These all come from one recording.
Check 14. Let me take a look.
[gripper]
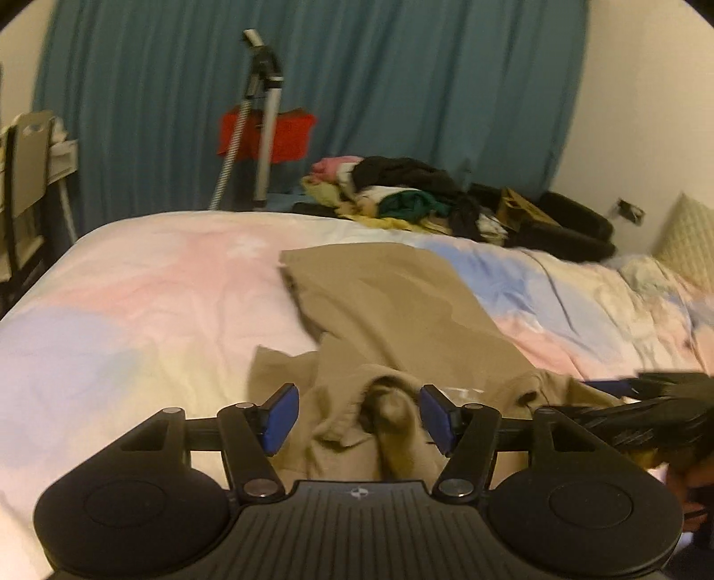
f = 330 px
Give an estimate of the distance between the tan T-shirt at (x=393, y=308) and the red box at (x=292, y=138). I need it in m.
0.99
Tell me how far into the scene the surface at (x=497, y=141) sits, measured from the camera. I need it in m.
1.62
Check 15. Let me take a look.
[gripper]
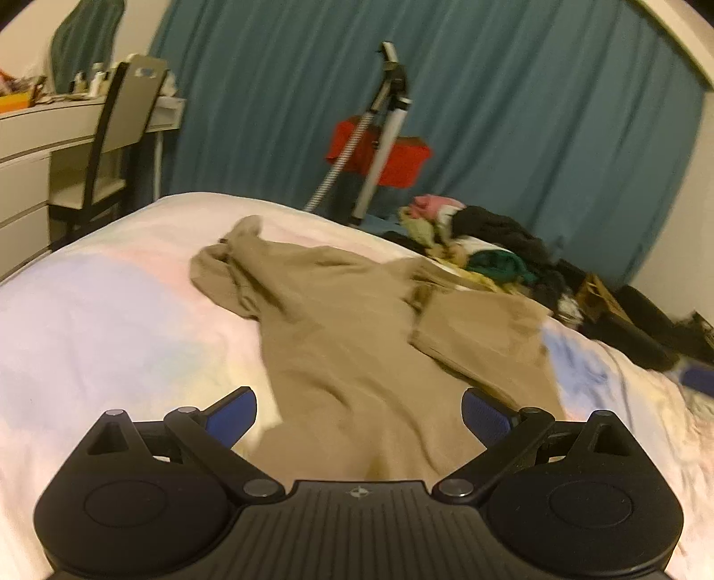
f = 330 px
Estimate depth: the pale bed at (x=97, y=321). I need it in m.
0.23
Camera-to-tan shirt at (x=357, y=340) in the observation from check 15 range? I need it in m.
0.34
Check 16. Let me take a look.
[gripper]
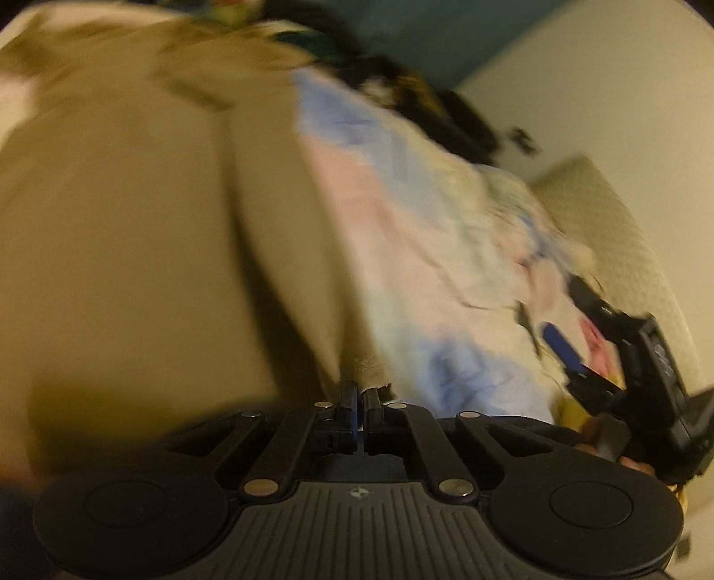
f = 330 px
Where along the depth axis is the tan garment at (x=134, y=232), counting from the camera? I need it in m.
0.20
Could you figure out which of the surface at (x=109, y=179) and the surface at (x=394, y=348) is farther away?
surface at (x=394, y=348)
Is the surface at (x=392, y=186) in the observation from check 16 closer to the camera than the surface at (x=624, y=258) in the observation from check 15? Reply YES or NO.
YES
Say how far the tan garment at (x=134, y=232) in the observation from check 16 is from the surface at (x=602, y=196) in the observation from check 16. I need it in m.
1.59
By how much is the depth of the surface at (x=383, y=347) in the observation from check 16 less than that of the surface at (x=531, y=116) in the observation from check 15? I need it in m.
0.94
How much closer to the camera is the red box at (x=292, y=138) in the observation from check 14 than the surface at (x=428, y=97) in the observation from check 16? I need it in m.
0.44
